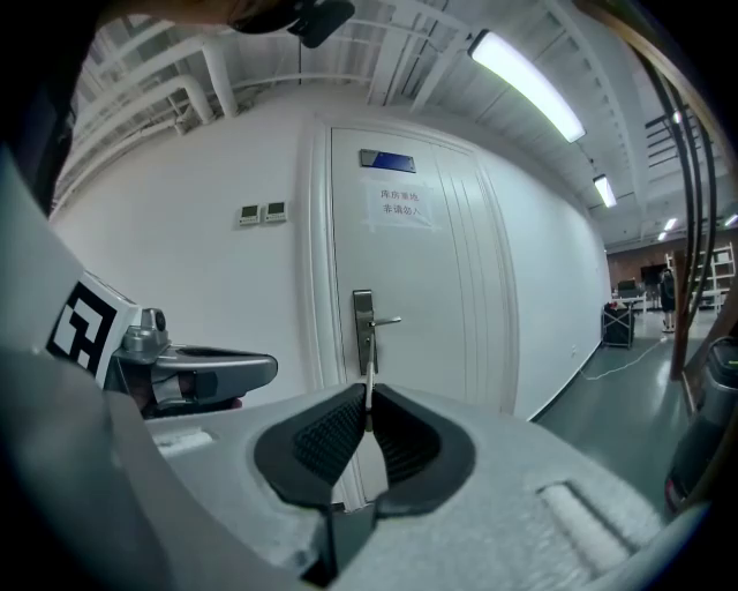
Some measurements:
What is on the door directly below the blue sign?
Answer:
A paper notice with Chinese characters
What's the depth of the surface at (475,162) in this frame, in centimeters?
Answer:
approx. 86.1 cm
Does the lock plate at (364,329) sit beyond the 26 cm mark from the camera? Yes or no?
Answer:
yes
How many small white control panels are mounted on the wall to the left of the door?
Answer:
There are two small control panels on the wall.
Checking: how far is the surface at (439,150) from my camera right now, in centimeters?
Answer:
approx. 80.5 cm
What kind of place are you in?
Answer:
You are indoors in a white-walled, office-like or workshop space with exposed pipes on the ceiling.
